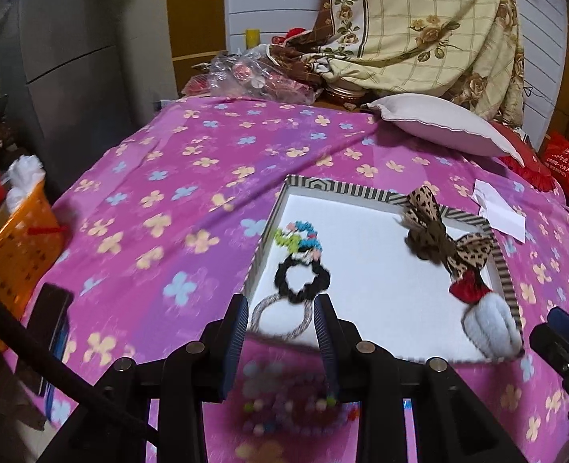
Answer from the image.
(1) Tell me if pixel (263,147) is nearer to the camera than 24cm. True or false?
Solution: False
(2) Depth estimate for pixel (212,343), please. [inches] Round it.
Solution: 3in
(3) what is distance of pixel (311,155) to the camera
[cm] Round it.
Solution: 41cm
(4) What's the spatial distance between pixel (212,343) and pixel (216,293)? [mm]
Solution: 186mm
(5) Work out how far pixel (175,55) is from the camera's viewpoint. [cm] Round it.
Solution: 99cm
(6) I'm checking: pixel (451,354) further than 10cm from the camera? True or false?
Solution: True
